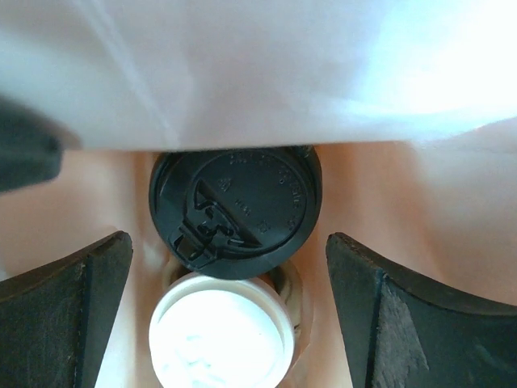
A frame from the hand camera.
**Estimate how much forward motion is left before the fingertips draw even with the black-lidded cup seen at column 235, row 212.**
0.005 m ahead.

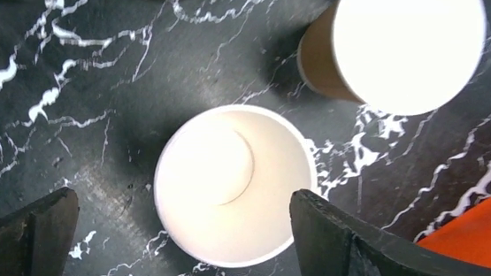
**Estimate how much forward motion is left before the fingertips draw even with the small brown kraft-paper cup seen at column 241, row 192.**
0.082 m ahead.

